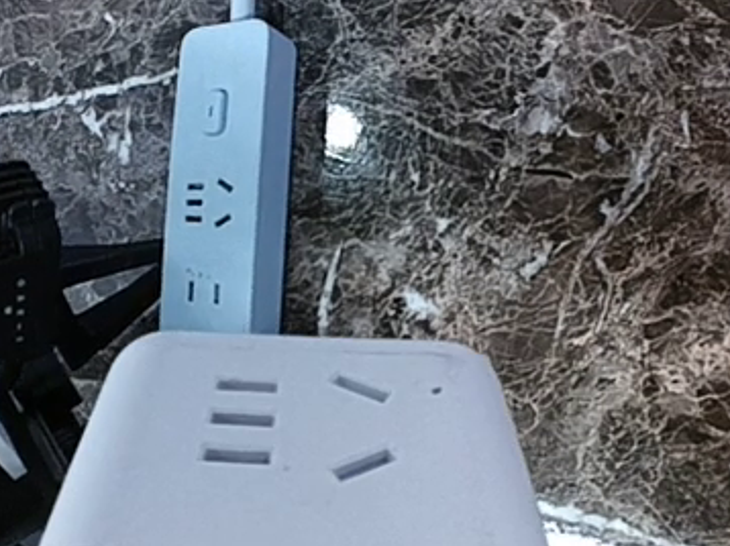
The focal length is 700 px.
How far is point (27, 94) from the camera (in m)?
0.37
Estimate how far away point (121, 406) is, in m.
0.08
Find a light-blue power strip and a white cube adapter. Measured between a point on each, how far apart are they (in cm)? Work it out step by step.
Light-blue power strip: at (233, 123), depth ≈ 26.8 cm
White cube adapter: at (292, 540), depth ≈ 6.7 cm
Gap across the image ≈ 8.0 cm
Depth gap = 26.8 - 6.7 = 20.1 cm
Distance = √(gap across the image² + depth gap²) = √(8.0² + 20.1²) = 21.6 cm
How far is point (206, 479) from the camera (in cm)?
7.4
